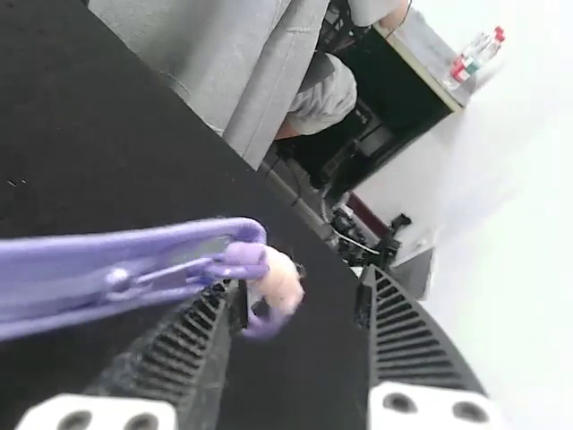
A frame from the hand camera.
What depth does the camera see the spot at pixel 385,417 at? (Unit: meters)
0.073 m
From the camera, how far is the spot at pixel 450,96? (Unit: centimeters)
132.0 cm
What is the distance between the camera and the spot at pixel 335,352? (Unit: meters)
0.387 m
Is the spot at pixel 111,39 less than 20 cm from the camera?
No
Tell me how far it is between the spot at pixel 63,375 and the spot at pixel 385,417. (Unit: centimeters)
25.6 cm
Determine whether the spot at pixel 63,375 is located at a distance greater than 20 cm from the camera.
Yes
